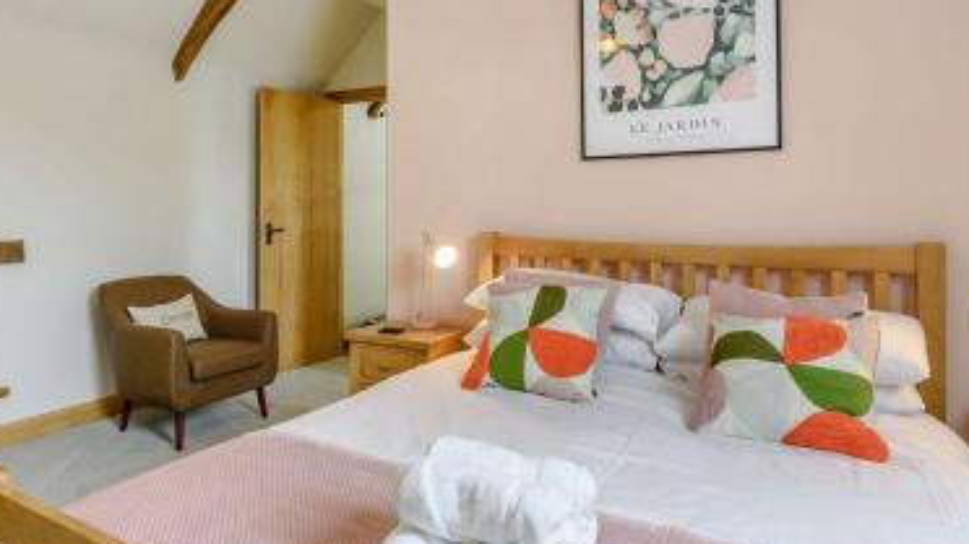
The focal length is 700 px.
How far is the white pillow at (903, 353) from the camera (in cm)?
197.8
